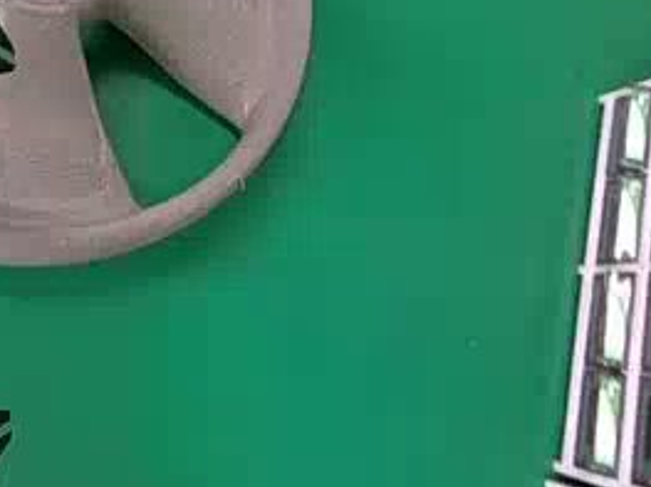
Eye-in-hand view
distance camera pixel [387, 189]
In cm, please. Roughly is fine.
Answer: 41
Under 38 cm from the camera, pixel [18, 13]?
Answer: Yes.
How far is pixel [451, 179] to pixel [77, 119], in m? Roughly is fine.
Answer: 0.28
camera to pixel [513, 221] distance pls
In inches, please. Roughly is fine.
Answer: 18
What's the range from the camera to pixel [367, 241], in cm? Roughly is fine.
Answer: 40
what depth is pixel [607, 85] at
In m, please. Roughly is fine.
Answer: 0.52
